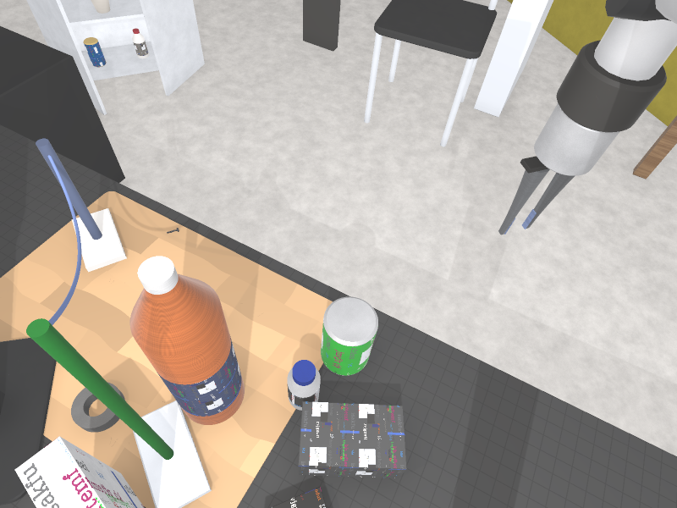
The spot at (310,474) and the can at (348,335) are 18.5 centimeters apart.
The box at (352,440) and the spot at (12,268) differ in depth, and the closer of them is the box at (352,440).
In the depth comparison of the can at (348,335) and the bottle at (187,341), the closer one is the bottle.
